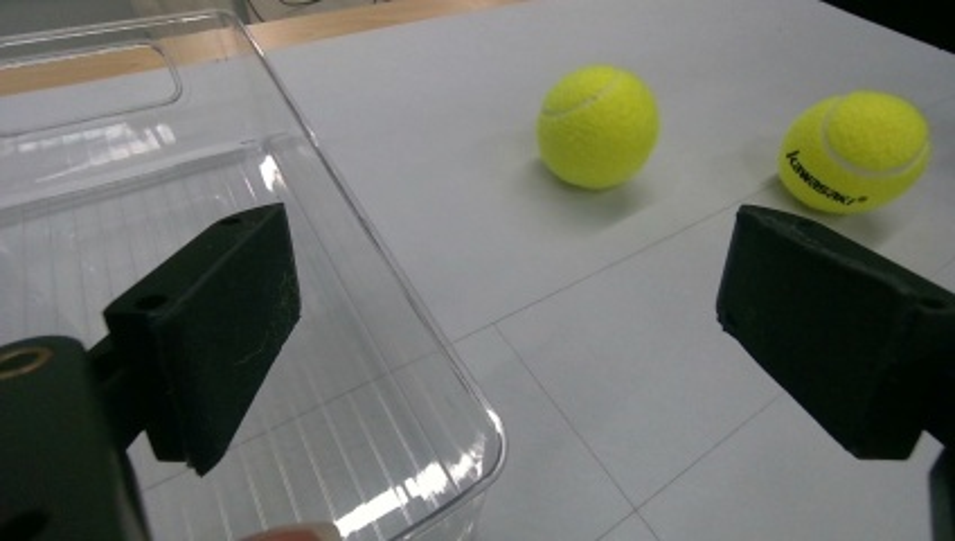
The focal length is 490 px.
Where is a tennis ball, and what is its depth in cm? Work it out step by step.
Location: (598, 118)
Endpoints: (569, 180), (624, 71)
Apparent span = sqrt((624 - 569)^2 + (180 - 71)^2) = 122 px
Physical span ≈ 6.1 cm
Depth = focal length * physical span / apparent span = 490 * 6.1 / 122 = 24.5 cm
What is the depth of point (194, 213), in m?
0.25
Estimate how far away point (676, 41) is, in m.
0.44
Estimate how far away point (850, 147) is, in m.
0.25
